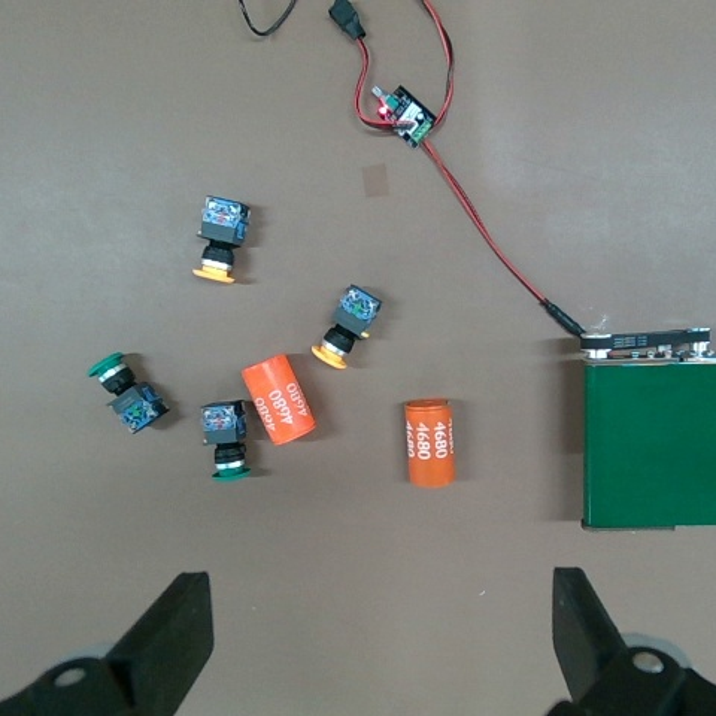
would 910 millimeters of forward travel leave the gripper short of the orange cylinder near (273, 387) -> Nope.
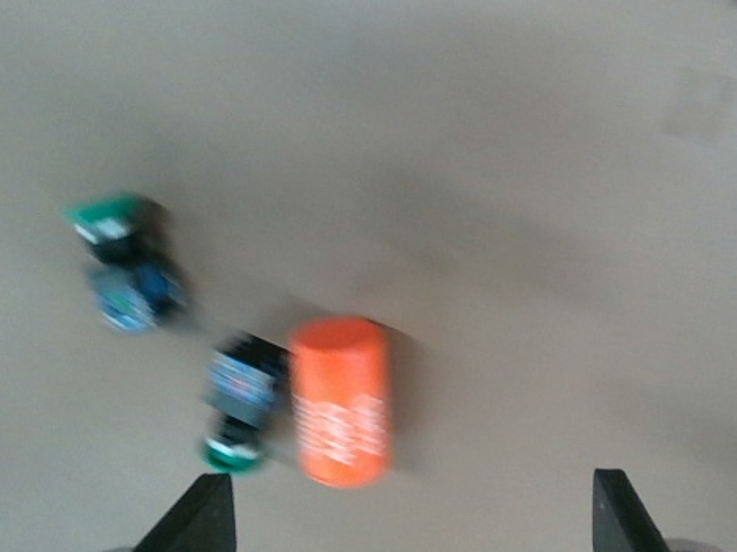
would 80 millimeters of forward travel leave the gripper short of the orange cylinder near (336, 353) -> Yep.
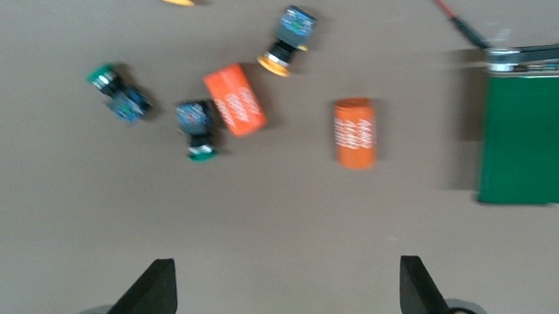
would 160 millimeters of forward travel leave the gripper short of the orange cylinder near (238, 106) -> Yep.
